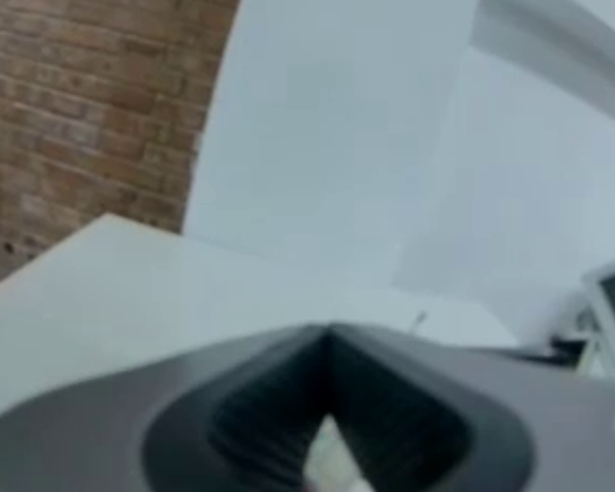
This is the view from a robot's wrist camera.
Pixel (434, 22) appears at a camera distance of 448 millimeters.
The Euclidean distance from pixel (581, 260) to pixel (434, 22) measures 938 millimeters.
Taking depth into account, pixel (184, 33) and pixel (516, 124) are 854 millimeters apart.
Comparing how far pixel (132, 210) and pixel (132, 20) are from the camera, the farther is pixel (132, 210).
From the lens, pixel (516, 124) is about 704 millimeters away.
